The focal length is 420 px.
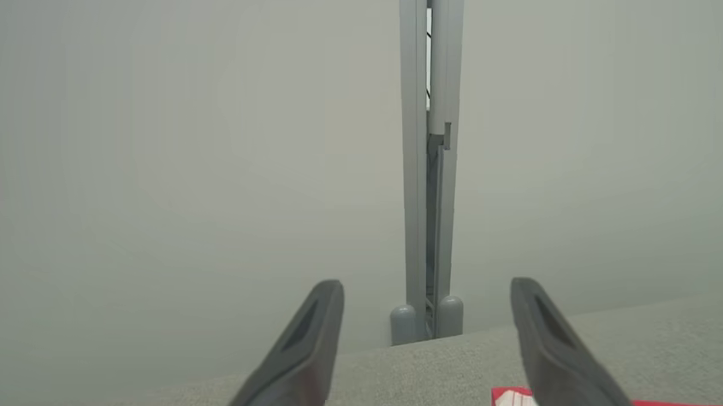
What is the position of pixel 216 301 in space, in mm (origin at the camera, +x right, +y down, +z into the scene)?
(-195, 136, 599)

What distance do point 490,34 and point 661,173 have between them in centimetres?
35.2

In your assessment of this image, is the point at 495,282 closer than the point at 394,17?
No

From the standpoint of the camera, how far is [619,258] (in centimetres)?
64.3

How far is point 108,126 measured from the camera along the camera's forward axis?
52.2 cm

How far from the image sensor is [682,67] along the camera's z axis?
1.814ft

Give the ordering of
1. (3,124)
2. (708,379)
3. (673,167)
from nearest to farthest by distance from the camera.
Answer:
1. (708,379)
2. (3,124)
3. (673,167)

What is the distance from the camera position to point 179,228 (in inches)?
22.18

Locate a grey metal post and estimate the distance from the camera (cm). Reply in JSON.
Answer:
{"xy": [427, 140], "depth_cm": 57.5}

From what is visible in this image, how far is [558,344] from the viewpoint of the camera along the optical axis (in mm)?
74

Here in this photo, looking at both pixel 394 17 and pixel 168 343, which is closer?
pixel 394 17

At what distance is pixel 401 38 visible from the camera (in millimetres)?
521

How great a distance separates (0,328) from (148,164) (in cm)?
30.2

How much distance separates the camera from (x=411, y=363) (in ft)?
1.06

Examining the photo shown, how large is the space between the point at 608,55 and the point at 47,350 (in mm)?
850

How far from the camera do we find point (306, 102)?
532 millimetres

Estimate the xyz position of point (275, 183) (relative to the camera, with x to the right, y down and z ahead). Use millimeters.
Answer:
(-104, -23, 558)

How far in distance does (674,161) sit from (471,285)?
37.5 centimetres
